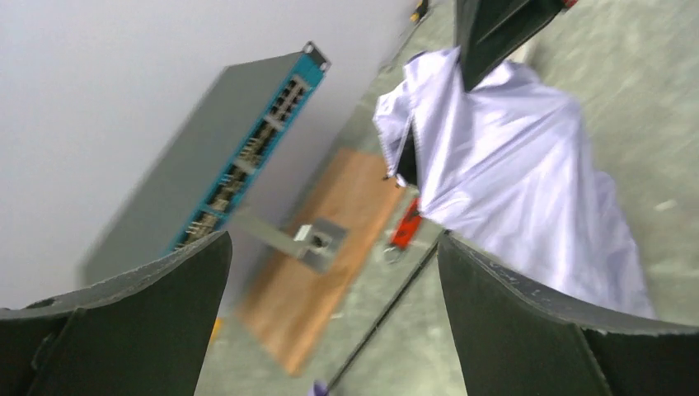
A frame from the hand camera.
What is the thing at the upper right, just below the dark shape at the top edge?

A crumpled pale lilac-white cloth

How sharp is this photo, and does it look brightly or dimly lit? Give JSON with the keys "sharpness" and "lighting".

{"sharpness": "somewhat blurry", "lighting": "fairly bright and even"}

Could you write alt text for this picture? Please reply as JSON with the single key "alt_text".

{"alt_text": "Tilted view past two dark gripper fingers of a pale cloth, a grey box with a blue-edged front, a brown board and a small red object on a grey surface"}

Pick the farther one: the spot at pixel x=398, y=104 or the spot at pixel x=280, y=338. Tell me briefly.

The spot at pixel x=280, y=338, by depth.

